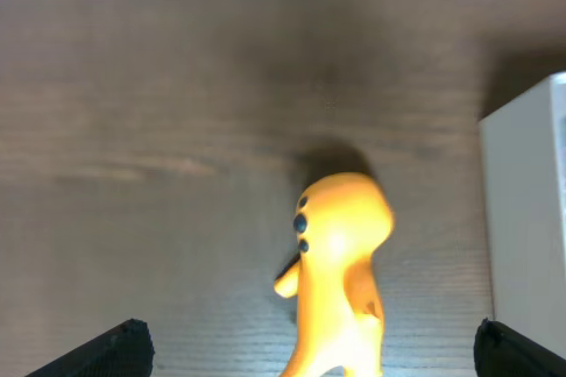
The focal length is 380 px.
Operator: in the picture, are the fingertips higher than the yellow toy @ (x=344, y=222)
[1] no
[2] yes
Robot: [1] no
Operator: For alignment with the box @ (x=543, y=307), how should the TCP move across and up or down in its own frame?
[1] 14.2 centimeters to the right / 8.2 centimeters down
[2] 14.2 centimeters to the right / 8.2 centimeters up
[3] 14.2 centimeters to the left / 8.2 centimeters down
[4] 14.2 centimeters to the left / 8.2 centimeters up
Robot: [1] 14.2 centimeters to the right / 8.2 centimeters down
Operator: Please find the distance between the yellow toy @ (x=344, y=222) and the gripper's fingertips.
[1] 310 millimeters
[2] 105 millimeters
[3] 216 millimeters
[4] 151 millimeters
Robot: [4] 151 millimeters
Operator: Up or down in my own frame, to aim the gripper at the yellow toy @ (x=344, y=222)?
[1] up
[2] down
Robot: [2] down
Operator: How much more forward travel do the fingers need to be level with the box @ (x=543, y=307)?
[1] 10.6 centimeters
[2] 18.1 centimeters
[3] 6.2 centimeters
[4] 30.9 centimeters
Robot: [1] 10.6 centimeters
